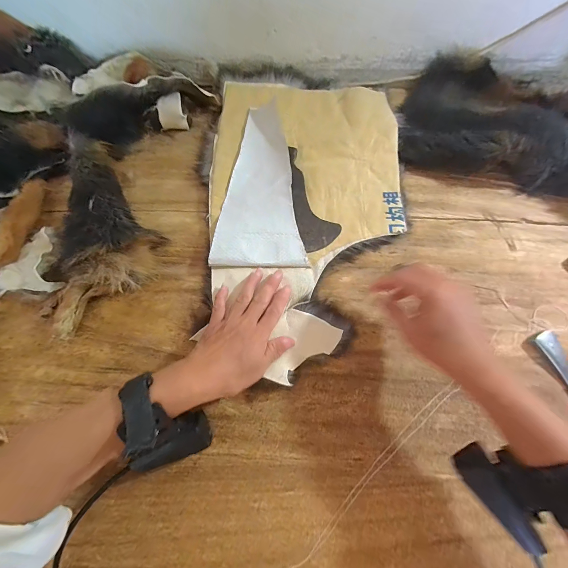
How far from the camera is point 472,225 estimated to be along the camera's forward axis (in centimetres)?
38.2

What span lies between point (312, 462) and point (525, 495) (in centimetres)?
17.2

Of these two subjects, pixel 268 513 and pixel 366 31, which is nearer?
pixel 268 513

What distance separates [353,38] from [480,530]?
0.652 meters

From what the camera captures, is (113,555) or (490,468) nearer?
(490,468)

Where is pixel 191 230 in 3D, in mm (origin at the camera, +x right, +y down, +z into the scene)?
(-131, -76, 385)

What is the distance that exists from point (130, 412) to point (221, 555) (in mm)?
169

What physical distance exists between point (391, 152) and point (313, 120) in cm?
13.5

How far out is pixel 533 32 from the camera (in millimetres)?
404

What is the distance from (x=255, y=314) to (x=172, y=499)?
200mm

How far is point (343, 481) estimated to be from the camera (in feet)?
0.905

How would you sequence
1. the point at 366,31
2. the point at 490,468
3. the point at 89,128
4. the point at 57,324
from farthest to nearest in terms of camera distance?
1. the point at 366,31
2. the point at 89,128
3. the point at 57,324
4. the point at 490,468

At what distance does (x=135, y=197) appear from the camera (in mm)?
403

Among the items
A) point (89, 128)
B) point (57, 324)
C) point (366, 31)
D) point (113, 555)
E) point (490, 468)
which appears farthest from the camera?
point (366, 31)

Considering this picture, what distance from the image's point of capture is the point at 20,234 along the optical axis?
1.168ft

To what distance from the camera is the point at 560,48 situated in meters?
0.421

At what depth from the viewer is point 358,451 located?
0.936ft

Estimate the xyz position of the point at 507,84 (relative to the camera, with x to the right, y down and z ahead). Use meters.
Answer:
(0.368, -0.329, 0.449)

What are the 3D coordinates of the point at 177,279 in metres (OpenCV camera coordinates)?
(-0.139, -0.006, 0.355)

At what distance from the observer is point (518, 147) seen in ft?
1.136

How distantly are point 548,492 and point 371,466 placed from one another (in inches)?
5.50

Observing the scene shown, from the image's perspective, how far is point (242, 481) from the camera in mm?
277

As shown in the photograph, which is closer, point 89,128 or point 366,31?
point 89,128
